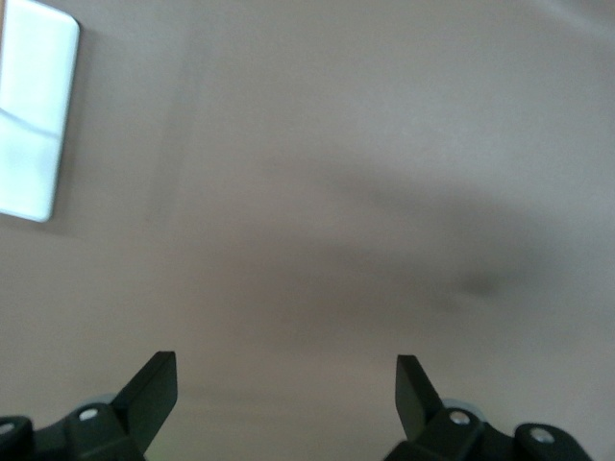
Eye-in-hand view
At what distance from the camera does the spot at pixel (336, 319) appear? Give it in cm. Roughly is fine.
58
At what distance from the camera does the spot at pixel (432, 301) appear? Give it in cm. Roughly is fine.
60
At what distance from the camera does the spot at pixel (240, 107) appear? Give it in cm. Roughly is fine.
46
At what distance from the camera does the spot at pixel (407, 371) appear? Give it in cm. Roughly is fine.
13
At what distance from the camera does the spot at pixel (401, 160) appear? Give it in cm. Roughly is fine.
52
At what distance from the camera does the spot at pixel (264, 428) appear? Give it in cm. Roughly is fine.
63
